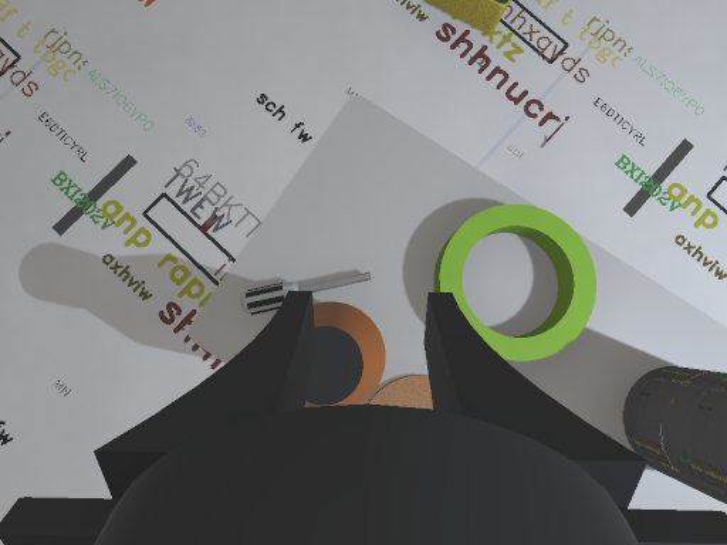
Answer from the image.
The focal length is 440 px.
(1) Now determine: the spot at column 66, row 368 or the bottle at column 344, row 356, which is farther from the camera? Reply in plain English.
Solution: The spot at column 66, row 368 is deeper.
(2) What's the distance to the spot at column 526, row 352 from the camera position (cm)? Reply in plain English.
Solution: Around 29.4 centimeters.
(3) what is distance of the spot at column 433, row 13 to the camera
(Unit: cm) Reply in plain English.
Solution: Roughly 34.7 centimeters.
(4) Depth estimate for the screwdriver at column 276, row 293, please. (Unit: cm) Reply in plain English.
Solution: Depth: 30.3 centimeters.
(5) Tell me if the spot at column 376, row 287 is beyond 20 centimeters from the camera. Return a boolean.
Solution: true
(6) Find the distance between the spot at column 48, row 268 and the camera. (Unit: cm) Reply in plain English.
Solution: Roughly 31.9 centimeters.
